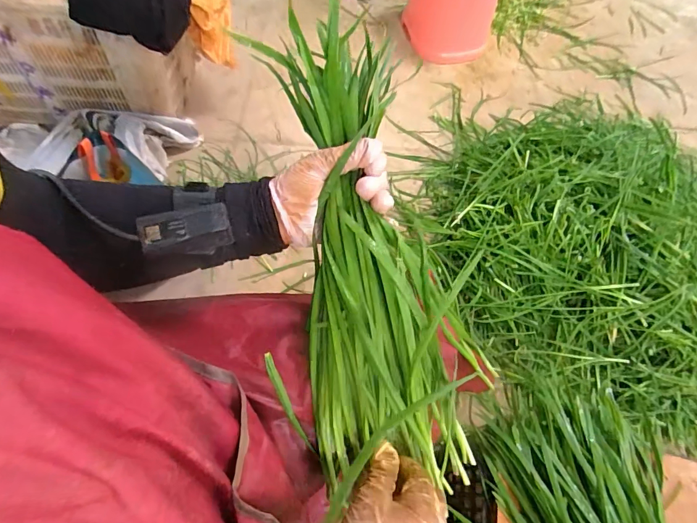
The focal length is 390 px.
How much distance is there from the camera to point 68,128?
1.054 meters

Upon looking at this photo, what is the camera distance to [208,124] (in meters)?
1.176

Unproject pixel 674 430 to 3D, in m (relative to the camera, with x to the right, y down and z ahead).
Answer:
(0.694, 0.363, 0.824)

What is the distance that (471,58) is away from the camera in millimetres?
1485

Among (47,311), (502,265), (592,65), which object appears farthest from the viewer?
(592,65)

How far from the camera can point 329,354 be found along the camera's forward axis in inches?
14.05

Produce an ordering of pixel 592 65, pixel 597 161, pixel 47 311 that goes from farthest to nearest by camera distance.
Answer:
pixel 592 65 → pixel 597 161 → pixel 47 311

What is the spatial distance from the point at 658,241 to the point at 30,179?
1.110 m

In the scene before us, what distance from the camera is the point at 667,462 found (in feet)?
1.740

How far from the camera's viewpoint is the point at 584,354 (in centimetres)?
85.7

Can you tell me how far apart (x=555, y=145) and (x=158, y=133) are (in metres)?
1.072

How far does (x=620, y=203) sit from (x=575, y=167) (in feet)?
0.520

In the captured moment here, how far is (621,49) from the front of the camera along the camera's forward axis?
156.6cm

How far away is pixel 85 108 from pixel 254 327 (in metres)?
1.001

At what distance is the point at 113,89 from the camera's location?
40.35 inches

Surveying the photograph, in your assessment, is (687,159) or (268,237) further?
(687,159)

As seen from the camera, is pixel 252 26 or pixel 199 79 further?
pixel 252 26

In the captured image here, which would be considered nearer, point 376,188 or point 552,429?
point 376,188

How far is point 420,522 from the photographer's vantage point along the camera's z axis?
0.938 ft

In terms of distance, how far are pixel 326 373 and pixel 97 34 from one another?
3.198ft

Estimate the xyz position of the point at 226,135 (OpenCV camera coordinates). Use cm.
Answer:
(-35.8, -36.2, 117.3)

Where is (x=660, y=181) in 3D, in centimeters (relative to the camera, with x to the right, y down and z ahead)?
(74.8, -18.8, 97.6)

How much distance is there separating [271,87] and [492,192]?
0.757 m
